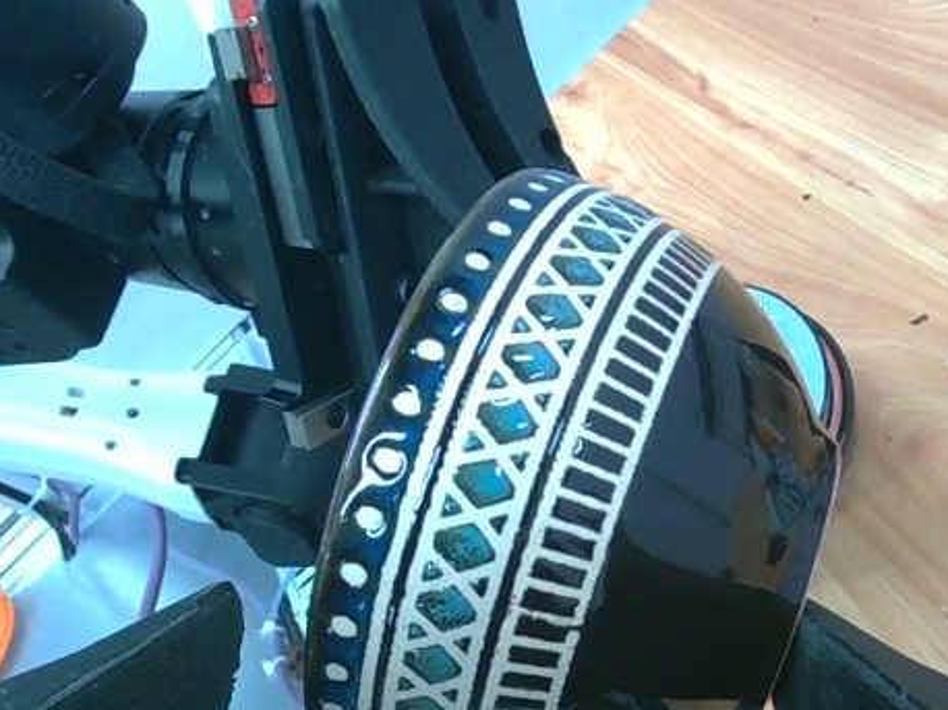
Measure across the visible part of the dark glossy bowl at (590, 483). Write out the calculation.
True span: about 6.9 cm
Opposite edges: (349, 449), (805, 587)
Span in pixels = sqrt((805 - 349)^2 + (587 - 449)^2) = 476 px
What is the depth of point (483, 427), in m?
0.112
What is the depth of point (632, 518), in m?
0.113
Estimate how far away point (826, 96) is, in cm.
52.3
